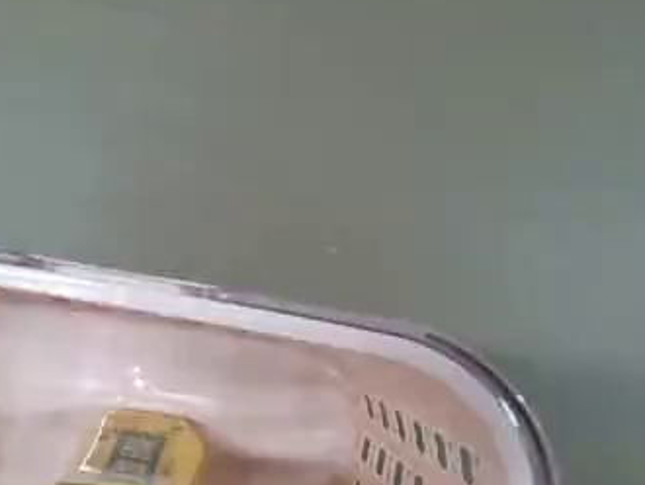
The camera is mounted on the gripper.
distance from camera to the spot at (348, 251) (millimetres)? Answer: 409
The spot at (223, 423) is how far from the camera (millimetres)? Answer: 389
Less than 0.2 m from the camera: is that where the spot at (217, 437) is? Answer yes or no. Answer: No
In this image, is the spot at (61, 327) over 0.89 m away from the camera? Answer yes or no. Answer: No
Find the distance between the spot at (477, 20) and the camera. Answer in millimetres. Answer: 424
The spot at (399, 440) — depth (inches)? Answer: 13.2
